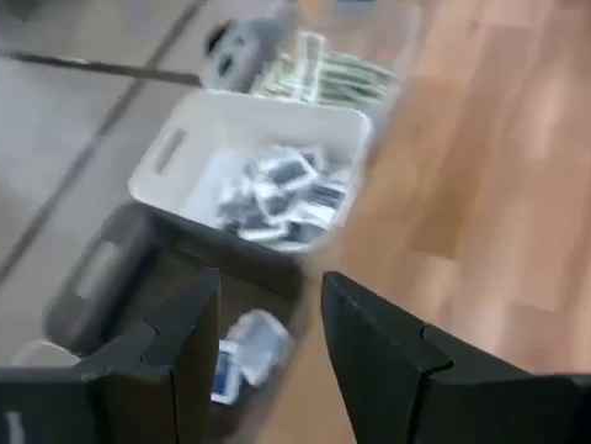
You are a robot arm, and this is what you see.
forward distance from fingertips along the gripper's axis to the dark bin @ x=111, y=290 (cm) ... 25
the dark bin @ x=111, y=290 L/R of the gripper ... left
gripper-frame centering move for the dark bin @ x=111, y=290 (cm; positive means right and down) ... (-14, 14)
